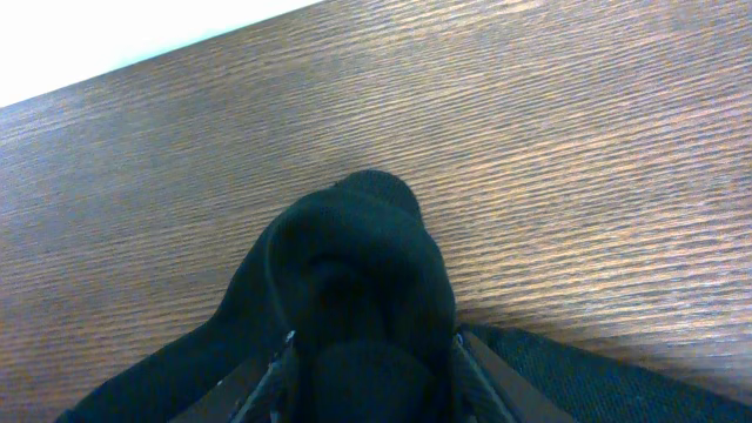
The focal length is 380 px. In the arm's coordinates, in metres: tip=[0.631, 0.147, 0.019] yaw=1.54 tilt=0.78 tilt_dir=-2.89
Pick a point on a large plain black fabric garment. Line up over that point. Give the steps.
Large plain black fabric garment: at (341, 281)
Where the gripper would land: (384, 348)
Gap right in the picture ~ -0.012 m
Gap up in the picture ~ 0.019 m
Picture right, in the arm's axes = (cos(yaw), sin(yaw)) = (cos(1.54), sin(1.54)) = (0.031, 1.000)
Picture up, in the arm's axes = (-sin(yaw), cos(yaw)) = (-1.000, 0.031)
Move = gap right * picture right + gap up * picture up = -0.012 * (0.031, 1.000) + 0.019 * (-1.000, 0.031) = (-0.019, -0.011) m
Target = tip + move = (0.631, 0.147) + (-0.019, -0.011) = (0.612, 0.136) m
Length of the move = sqrt((-0.019)**2 + (-0.011)**2) = 0.022 m
Lined up to begin with (within 0.02 m)? 0.022 >= 0.02, so no
